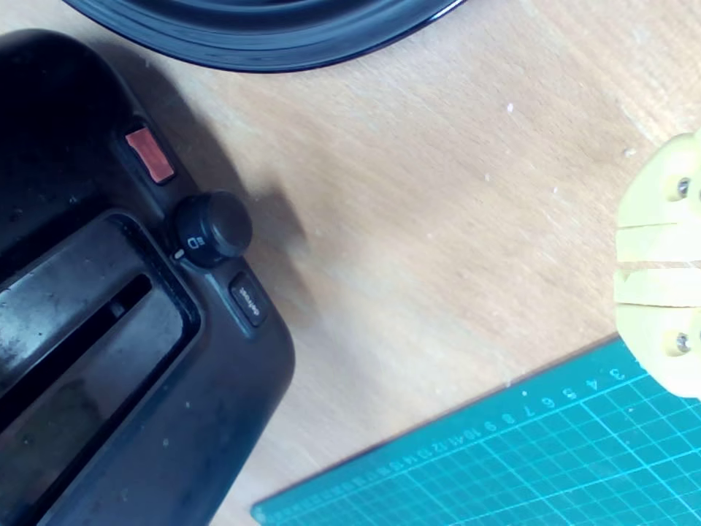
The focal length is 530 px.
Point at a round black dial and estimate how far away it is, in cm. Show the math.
Position in the image: (209, 227)
Edge pixels: (176, 242), (247, 213)
Apparent span = sqrt((247 - 176)**2 + (242 - 213)**2) = 77 px
Physical span ~ 3.8 cm
Distance = focal length * physical span / apparent span = 530 * 3.8 / 77 = 26.2 cm
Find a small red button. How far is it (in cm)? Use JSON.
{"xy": [149, 155], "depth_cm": 25.9}
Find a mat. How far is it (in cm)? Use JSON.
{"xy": [522, 468], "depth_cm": 35.8}
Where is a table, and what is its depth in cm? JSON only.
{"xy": [434, 218], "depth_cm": 28.4}
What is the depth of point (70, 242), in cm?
21.8
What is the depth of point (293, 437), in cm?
44.5
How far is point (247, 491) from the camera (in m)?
0.521
